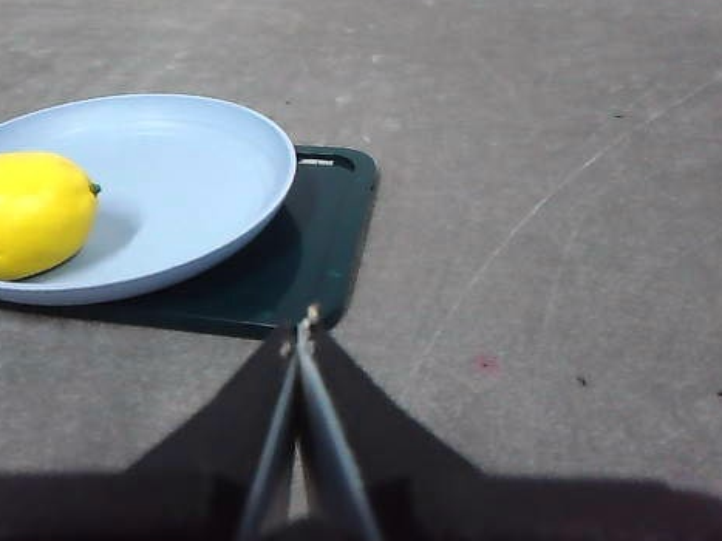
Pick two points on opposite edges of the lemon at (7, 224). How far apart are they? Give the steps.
Actual size ≈ 5.7 cm
Endpoints: (7, 153), (7, 279)
Size in the image = 279 − 153 = 126 px
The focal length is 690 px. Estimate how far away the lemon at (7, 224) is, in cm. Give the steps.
Depth = focal length × actual size / size in the image = 690 × 5.7 / 126 = 31.2 cm
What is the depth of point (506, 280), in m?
0.331
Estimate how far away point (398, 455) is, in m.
0.083
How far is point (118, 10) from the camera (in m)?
0.696
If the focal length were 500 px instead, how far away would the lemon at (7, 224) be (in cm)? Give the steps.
Depth = focal length × actual size / size in the image = 500 × 5.7 / 126 = 22.6 cm
